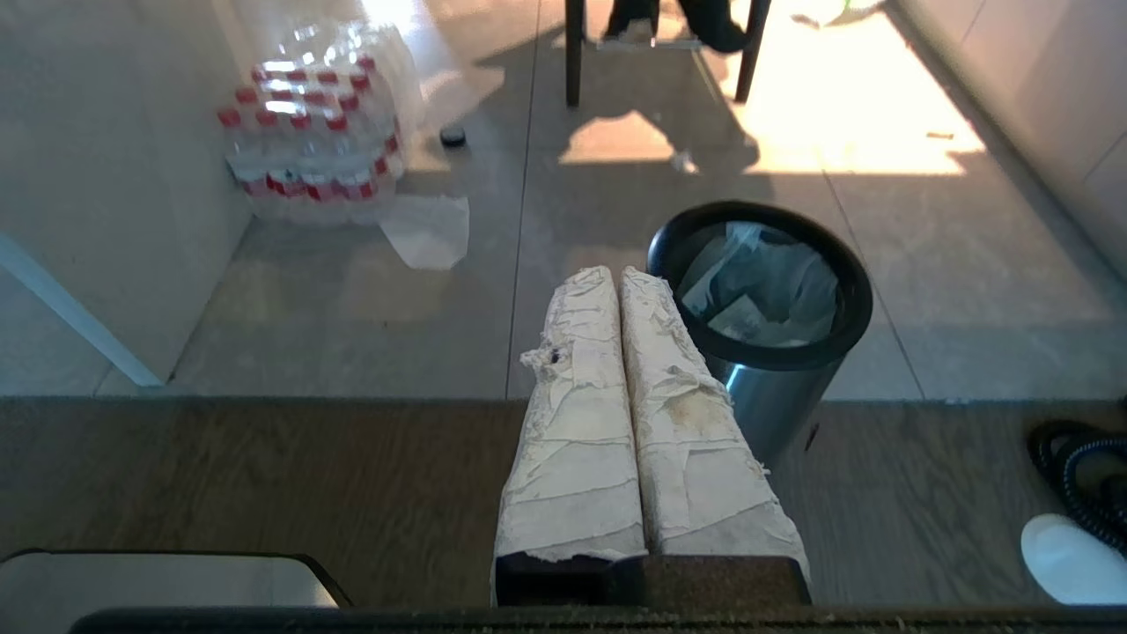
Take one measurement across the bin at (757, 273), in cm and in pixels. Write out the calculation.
True size ≈ 21.7 cm
Endpoints: (717, 202), (824, 388)
Apparent size = √((824 − 717)² + (388 − 202)²) = 215 px
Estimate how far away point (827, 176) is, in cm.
115.9
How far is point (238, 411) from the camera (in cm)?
83.2
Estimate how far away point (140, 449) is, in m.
0.798
